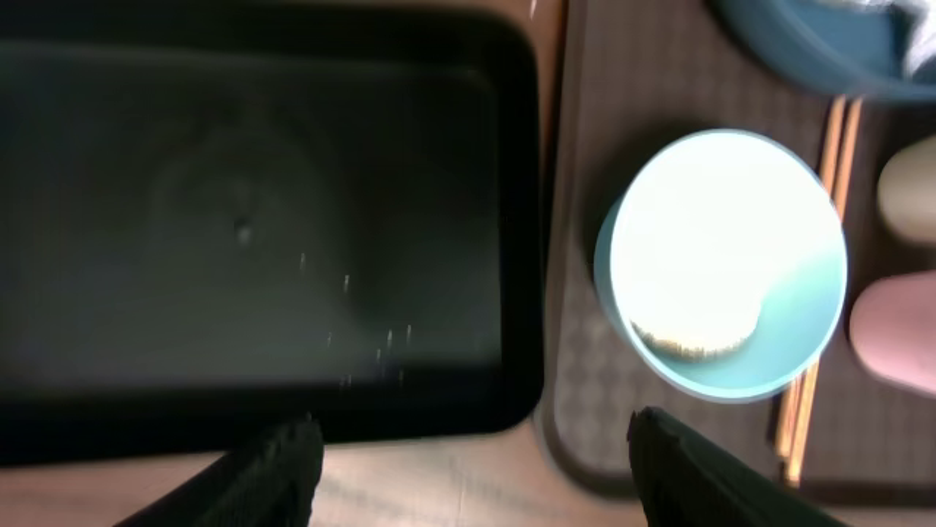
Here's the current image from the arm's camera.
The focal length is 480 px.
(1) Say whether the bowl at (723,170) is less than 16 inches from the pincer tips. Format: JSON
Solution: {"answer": true}
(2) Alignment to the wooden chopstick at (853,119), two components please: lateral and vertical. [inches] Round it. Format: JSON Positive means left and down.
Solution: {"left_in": -9, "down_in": -1}
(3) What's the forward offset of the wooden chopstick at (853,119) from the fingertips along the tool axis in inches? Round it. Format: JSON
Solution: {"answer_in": 9}
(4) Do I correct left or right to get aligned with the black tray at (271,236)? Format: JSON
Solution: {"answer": "left"}
